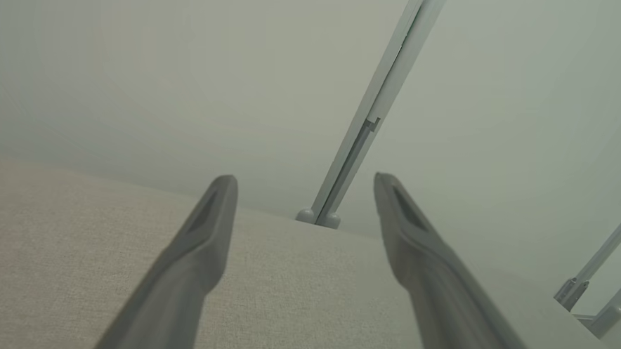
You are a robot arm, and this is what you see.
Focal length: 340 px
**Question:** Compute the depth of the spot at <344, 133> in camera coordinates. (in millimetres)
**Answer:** 755

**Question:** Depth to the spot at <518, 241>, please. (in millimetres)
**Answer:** 1037

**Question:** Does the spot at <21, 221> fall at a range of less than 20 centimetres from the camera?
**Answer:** no

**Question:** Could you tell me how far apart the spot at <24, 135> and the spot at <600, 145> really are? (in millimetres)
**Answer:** 1353

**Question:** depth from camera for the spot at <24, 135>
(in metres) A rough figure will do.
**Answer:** 0.60

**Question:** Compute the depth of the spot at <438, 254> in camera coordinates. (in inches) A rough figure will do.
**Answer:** 3

